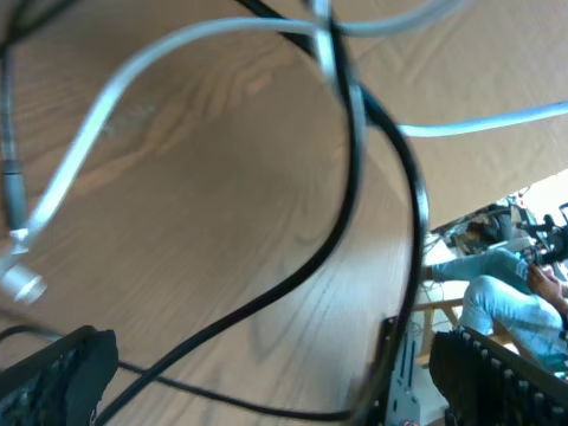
A string stretched from point (28, 155) to point (65, 217) would measure 5.5 cm.
Point (496, 292) sits 161.0 cm from the camera.
The depth gap between point (65, 217) and the farther point (278, 334) is 11.8 cm.
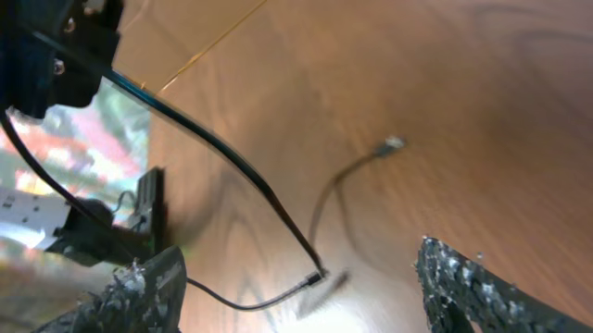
A string stretched from point (223, 256) to point (452, 73) would measure 42.0 cm.
Point (452, 73) sits 39.3 cm from the camera.
The depth gap between point (108, 42) and the farther point (223, 256) is 26.3 cm.
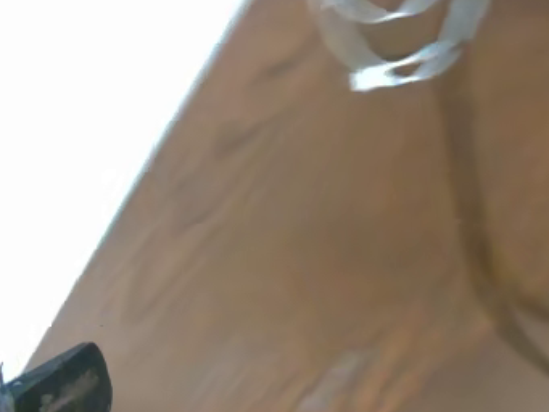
A string stretched from point (182, 390) to point (5, 144) would measure 27.8 cm.
Point (21, 356) sits 75.7 cm from the camera.
The depth gap between point (361, 369) and the farther point (5, 144) is 10.6 cm.
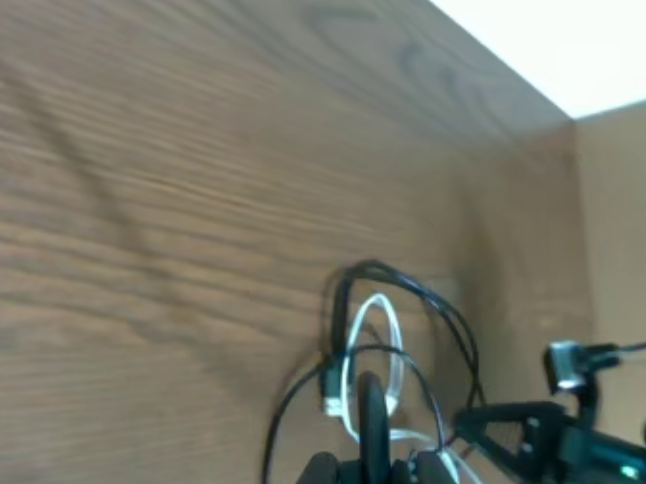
A string stretched from point (481, 467) to point (29, 89) would measure 51.4 cm.
Point (481, 467) sits 60.5 cm from the camera.
The depth gap between point (279, 438) and the farther point (546, 229) is 45.7 cm.
